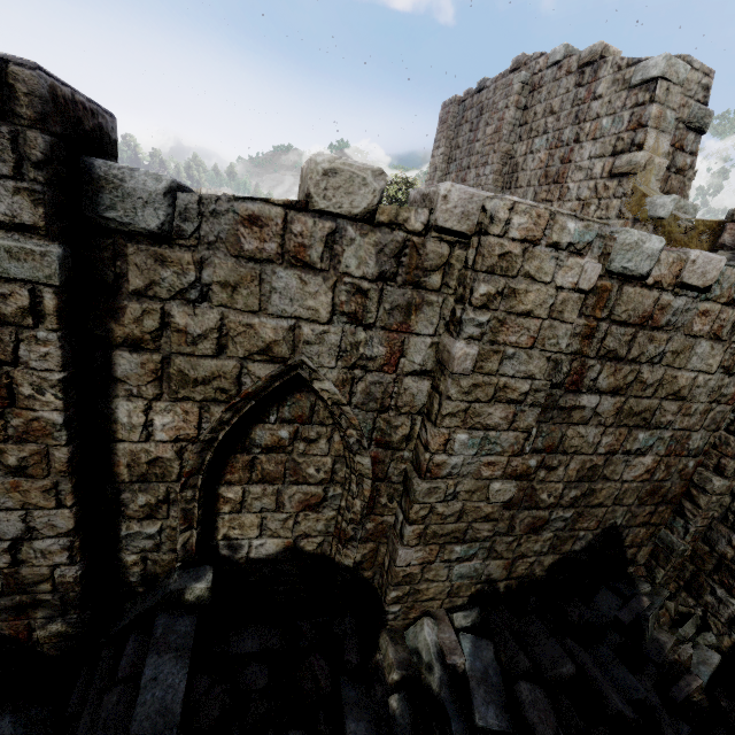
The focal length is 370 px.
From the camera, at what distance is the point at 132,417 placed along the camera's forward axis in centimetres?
347

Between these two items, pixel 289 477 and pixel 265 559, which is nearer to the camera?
pixel 289 477

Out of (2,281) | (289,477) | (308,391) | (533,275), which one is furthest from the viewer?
(289,477)

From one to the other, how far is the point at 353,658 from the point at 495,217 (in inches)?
211

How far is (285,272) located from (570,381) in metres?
3.74

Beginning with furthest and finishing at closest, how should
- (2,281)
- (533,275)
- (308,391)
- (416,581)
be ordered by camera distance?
(416,581), (308,391), (533,275), (2,281)

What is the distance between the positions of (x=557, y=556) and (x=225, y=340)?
6132 mm

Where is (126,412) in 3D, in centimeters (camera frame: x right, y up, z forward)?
(-225, -42, 344)

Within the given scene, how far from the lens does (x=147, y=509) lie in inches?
152

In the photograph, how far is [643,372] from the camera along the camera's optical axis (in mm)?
4969

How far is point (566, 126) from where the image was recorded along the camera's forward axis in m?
10.1

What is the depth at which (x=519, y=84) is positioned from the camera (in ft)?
38.1

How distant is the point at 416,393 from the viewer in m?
4.16

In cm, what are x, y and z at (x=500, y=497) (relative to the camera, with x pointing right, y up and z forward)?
(164, -161, 454)

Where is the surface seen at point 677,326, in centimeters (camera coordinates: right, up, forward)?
(406, 53, 482)

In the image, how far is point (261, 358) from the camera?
3.57 meters

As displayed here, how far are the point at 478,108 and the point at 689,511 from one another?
1521 cm

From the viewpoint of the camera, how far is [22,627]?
3.60m

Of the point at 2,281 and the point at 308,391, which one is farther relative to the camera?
the point at 308,391

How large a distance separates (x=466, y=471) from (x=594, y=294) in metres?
2.54

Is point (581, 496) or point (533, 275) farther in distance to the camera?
point (581, 496)

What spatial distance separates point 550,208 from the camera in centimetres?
340

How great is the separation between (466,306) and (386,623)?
14.2 feet
